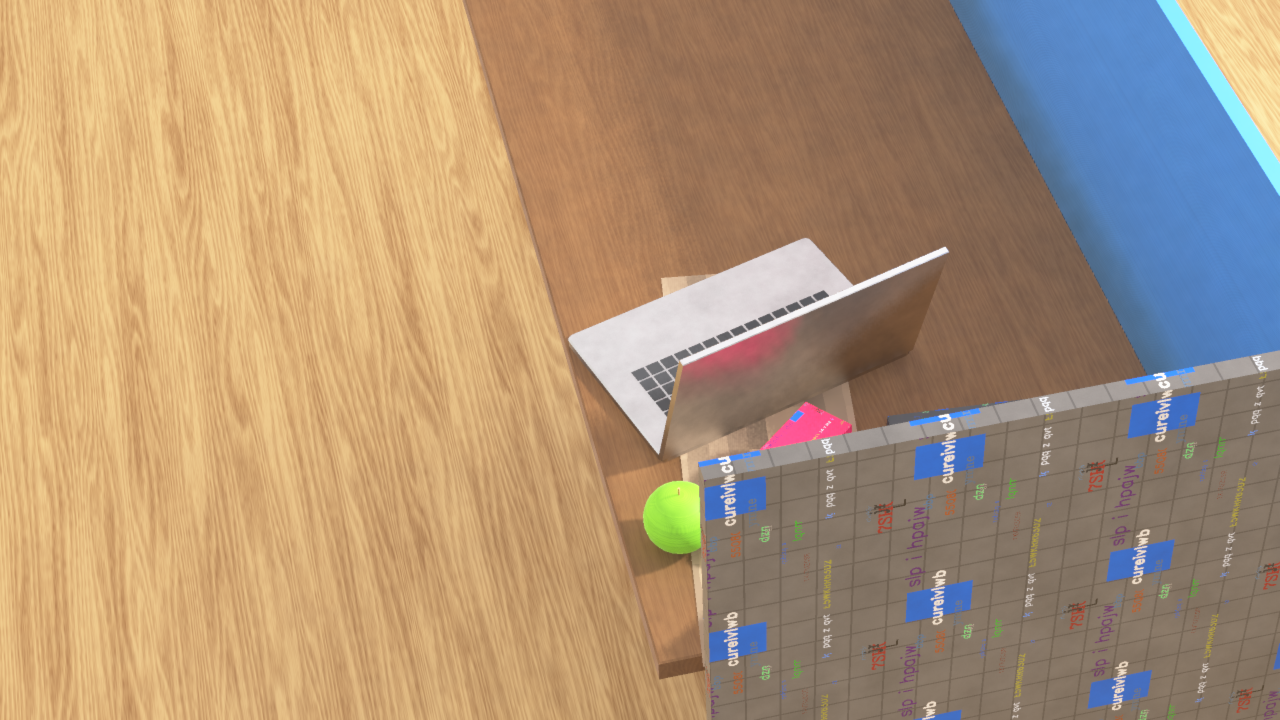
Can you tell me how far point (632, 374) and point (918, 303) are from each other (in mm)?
341

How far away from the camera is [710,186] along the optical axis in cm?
307.8

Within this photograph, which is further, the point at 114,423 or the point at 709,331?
the point at 114,423

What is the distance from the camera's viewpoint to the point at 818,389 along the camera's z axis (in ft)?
9.186

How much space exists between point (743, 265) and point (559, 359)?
111.7 cm

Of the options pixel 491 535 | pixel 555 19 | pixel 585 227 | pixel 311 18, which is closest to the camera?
pixel 585 227

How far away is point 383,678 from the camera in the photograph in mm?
3580

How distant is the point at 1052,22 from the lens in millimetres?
3067

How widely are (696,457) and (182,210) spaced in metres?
1.851

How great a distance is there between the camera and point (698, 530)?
2606 millimetres

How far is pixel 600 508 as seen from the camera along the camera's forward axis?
3.799 meters

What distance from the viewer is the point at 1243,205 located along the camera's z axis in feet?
8.407

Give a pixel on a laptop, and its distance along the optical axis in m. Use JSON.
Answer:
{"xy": [759, 355], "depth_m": 2.640}

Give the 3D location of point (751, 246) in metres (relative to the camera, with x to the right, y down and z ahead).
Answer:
(0.136, -0.139, 2.996)

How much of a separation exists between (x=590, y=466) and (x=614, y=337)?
1008 millimetres

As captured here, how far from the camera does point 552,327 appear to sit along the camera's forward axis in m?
4.090

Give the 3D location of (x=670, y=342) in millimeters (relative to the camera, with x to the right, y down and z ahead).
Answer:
(36, -20, 2865)

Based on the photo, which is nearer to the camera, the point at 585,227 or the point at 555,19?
the point at 585,227
